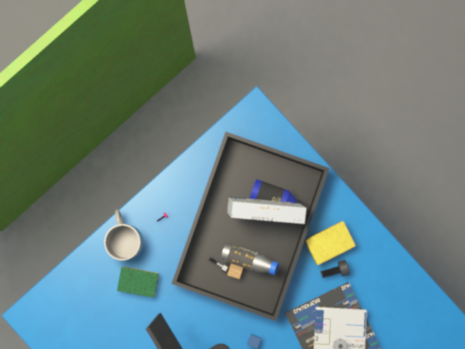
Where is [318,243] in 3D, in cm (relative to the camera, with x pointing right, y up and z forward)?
(20.5, -16.5, 225.5)

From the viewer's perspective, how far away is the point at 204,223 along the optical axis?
229.2 centimetres

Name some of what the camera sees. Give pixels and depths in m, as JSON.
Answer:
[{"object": "cube", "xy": [254, 341], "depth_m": 2.253}, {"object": "sponge", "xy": [137, 281], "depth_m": 2.255}]

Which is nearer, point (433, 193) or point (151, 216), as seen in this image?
point (151, 216)

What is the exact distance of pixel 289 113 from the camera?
10.225 feet

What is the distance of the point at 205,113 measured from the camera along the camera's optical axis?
311.6 cm

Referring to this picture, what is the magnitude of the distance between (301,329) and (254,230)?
26.1cm

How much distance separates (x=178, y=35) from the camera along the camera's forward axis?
2624 millimetres

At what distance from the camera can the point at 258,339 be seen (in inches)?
88.71

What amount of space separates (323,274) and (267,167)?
0.955 ft

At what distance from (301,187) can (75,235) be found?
3.477ft

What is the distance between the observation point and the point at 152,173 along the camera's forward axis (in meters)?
3.105

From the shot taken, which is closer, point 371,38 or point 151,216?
point 151,216

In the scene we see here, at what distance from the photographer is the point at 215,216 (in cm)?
229.3

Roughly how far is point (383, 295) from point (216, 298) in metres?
0.408

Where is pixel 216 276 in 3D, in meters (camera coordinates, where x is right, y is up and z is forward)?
(-0.038, -0.247, 2.285)

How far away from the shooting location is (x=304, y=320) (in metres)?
2.263

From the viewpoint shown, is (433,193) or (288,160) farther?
(433,193)
